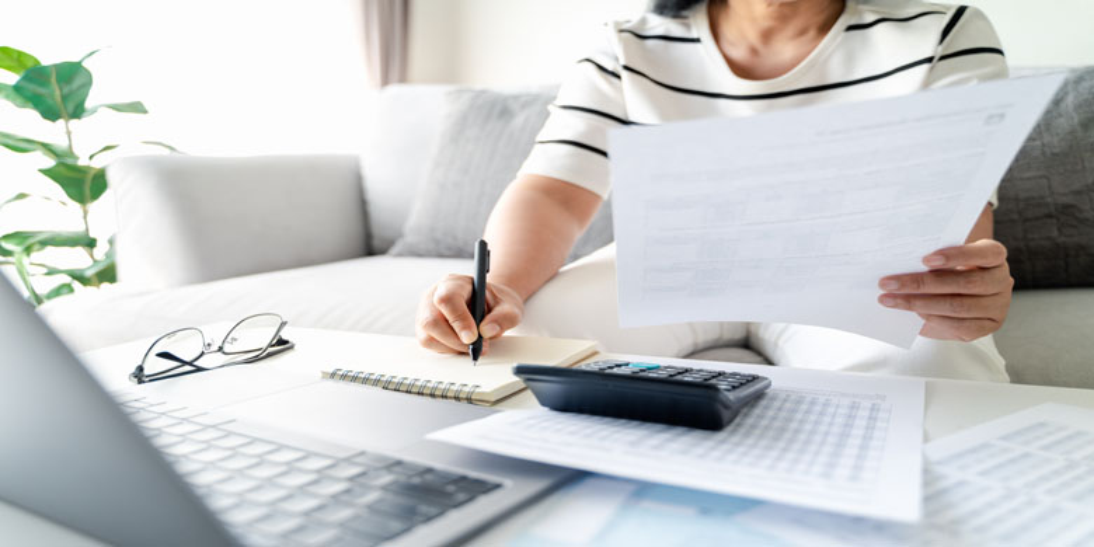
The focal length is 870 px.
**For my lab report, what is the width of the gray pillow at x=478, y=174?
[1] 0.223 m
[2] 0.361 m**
2

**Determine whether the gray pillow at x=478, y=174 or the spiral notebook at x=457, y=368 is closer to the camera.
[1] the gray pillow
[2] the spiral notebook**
2

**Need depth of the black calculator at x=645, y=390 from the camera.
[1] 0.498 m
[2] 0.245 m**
1

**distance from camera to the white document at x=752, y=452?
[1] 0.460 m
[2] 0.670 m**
1

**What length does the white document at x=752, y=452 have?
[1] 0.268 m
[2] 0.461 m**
1

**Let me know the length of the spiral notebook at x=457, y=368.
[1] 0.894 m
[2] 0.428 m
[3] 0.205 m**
3

